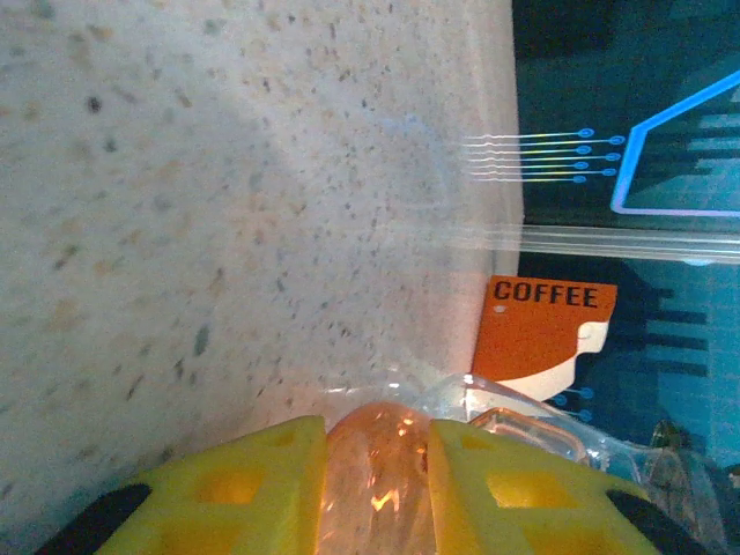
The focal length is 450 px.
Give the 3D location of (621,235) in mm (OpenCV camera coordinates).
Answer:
(448, -74, 796)

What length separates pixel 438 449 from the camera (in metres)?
0.082

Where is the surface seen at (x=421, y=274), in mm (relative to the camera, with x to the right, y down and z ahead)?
(24, -1, 214)

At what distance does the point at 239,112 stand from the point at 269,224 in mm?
24

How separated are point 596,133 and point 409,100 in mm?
517

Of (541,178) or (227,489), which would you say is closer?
(227,489)

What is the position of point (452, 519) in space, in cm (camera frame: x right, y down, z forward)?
(1.3, 3.8, 6.9)

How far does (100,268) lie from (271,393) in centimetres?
5.2

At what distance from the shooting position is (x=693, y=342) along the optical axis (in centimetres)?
72.7

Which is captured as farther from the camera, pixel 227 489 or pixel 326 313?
pixel 326 313

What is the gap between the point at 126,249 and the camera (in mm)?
65

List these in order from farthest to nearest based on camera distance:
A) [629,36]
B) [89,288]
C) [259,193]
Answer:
[629,36]
[259,193]
[89,288]

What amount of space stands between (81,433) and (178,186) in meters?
0.039

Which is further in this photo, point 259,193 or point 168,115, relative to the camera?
point 259,193

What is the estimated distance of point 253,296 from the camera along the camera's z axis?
0.095 m

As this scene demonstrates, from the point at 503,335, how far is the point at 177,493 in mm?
363

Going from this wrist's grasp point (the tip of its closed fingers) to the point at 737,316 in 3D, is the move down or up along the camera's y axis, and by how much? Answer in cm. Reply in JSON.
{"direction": "down", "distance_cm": 2.9}

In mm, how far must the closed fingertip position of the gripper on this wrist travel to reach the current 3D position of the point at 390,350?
88

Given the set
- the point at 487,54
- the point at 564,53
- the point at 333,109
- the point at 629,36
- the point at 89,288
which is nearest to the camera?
the point at 89,288

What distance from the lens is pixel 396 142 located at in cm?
16.8

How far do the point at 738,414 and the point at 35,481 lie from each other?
0.880 m

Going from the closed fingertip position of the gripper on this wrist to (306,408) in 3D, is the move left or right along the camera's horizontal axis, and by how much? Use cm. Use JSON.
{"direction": "left", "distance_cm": 1.8}

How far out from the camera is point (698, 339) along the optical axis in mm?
725

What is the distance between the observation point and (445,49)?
0.224m

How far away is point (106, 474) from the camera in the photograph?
0.065 meters

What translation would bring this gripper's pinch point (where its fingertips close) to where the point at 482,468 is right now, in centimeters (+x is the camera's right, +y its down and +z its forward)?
(1.6, -0.5, -2.4)

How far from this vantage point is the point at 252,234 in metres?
0.093
